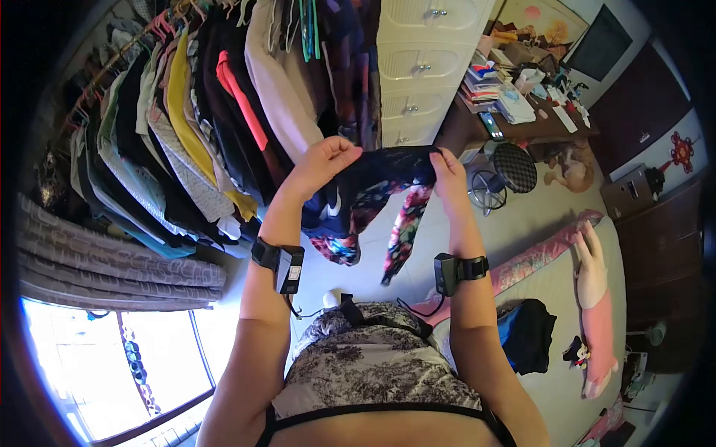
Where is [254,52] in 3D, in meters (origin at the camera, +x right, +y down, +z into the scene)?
(-0.207, -0.328, 0.293)

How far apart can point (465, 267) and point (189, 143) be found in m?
0.634

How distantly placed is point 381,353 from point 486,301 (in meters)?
0.200

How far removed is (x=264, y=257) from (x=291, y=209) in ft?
0.262

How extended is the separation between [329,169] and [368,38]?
0.398 metres

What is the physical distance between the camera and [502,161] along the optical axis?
108.6 cm

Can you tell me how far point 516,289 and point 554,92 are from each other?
1309mm

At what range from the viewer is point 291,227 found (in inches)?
13.00

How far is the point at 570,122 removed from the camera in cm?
87.0

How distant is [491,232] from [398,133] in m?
0.928

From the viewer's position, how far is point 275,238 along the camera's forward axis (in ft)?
1.035

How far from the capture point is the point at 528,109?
838 millimetres

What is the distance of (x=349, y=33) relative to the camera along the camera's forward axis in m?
0.380

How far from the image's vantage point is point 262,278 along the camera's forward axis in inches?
11.93

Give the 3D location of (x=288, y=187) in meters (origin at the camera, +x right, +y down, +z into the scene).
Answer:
(-0.112, -0.060, 0.316)

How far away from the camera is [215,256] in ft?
4.127

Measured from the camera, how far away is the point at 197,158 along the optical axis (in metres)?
0.437

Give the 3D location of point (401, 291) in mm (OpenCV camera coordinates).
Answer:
(242, 428, 1521)
